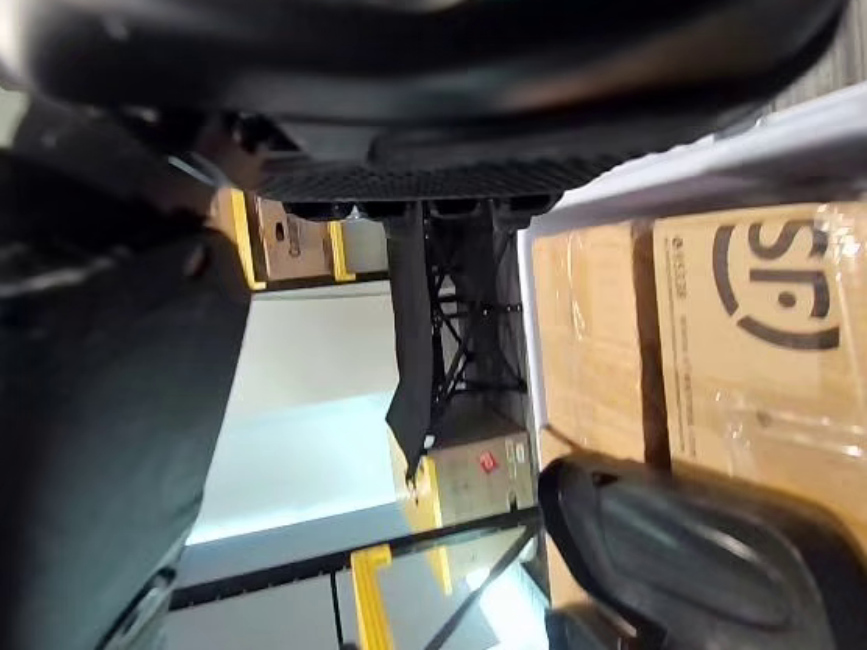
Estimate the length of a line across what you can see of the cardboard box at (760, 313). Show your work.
Physical size: about 16.1 cm
Edges: (760, 209), (760, 482)
Size in the image = 482 - 209 = 273 px
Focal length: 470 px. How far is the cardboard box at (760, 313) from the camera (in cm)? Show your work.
Distance = focal length * physical size / size in the image = 470 * 16.1 / 273 = 27.7 cm
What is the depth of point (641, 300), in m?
0.365
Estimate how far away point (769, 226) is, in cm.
26.1
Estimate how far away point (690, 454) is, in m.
0.330
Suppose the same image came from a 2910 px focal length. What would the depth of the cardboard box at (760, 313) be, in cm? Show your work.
Distance = focal length * physical size / size in the image = 2910 * 16.1 / 273 = 171.6 cm
